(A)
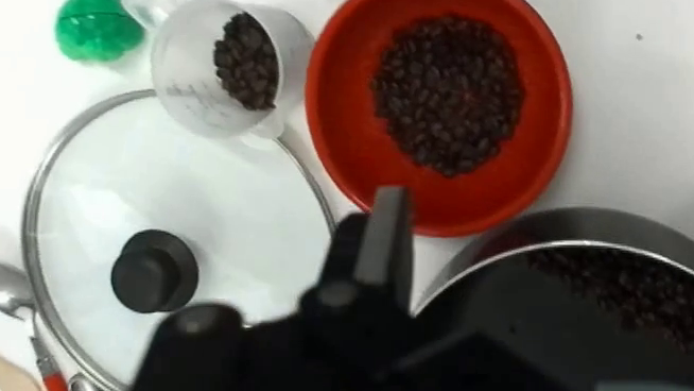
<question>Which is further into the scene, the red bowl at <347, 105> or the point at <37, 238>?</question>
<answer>point at <37, 238></answer>
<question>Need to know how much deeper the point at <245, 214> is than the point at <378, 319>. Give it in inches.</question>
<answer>18.4</answer>
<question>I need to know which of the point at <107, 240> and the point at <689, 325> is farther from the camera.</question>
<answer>point at <107, 240></answer>
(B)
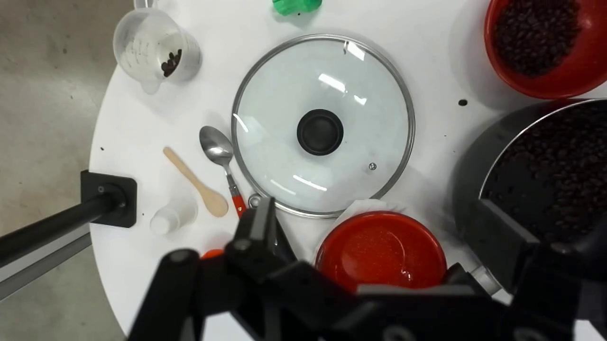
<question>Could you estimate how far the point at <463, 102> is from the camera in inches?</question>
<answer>17.9</answer>
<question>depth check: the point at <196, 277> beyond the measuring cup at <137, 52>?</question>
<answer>No</answer>
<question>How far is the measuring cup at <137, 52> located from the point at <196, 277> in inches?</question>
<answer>16.8</answer>
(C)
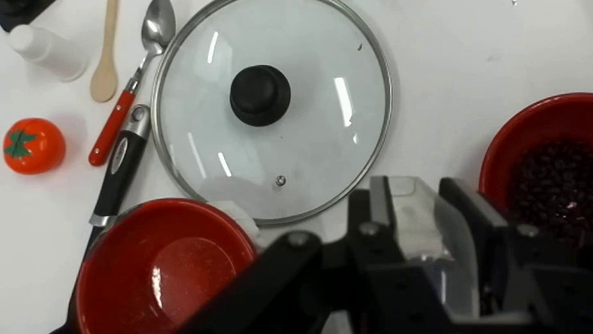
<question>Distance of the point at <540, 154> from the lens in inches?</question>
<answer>15.4</answer>
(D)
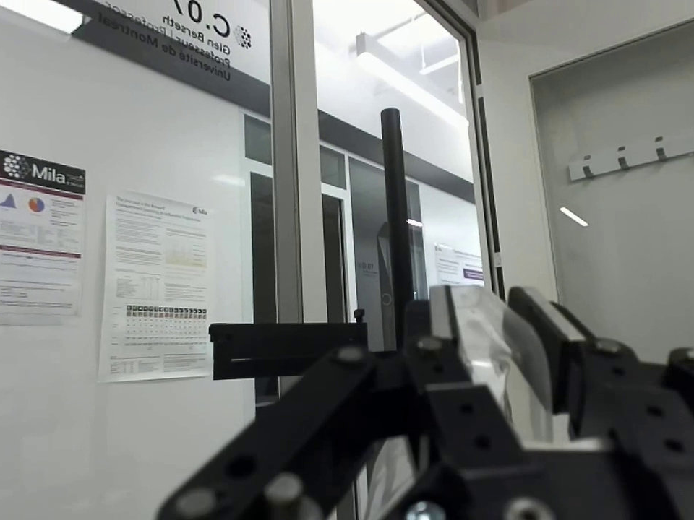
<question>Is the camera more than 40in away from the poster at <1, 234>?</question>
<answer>Yes</answer>
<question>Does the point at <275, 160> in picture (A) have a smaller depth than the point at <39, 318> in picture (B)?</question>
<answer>Yes</answer>
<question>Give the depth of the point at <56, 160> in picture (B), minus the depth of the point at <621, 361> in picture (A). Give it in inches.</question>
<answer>32.6</answer>
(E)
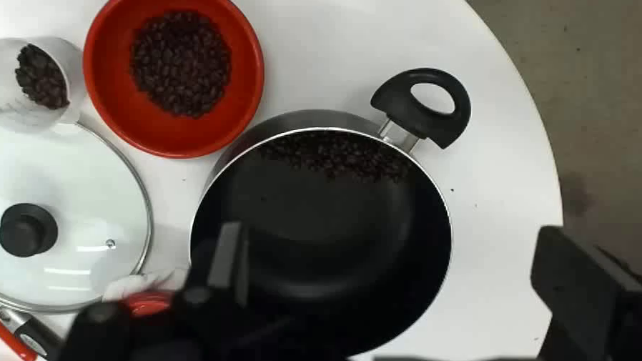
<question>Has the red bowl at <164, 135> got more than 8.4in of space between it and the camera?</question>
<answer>Yes</answer>
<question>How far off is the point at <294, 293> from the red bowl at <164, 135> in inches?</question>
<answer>9.2</answer>
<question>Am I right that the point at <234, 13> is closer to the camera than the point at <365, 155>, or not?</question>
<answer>Yes</answer>
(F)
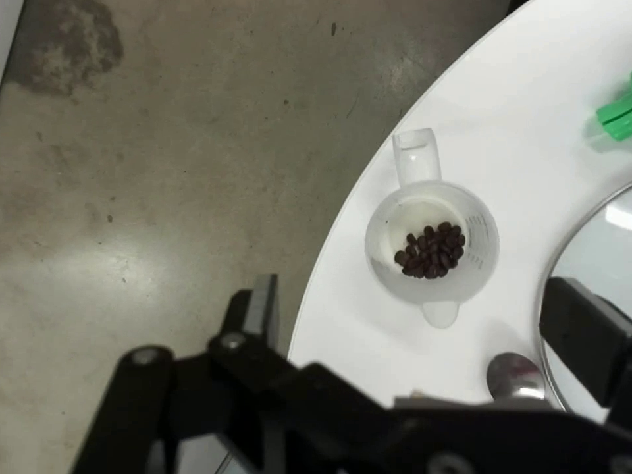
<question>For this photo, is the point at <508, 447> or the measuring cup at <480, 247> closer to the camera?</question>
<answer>point at <508, 447></answer>
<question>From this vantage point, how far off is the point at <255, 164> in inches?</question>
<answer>45.9</answer>
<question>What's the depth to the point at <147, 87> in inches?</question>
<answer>47.3</answer>
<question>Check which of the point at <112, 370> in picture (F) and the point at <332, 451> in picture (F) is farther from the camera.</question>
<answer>point at <112, 370> in picture (F)</answer>
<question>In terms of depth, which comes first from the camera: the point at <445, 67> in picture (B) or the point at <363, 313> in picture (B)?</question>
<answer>point at <363, 313> in picture (B)</answer>
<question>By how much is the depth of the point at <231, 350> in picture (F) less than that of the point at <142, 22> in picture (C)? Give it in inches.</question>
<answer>16.6</answer>
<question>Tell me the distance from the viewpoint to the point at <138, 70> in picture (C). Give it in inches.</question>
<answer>20.6</answer>
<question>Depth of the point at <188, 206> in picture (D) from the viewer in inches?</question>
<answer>107.3</answer>
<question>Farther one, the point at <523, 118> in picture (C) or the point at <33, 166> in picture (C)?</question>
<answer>point at <33, 166> in picture (C)</answer>
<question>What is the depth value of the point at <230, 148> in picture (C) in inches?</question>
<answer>19.2</answer>
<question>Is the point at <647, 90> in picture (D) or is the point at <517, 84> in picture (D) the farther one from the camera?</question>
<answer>point at <517, 84> in picture (D)</answer>
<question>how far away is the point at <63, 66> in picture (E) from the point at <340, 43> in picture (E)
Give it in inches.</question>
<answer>10.1</answer>
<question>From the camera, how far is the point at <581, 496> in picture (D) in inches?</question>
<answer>3.3</answer>
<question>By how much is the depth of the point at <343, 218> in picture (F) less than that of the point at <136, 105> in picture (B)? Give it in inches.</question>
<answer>3.7</answer>
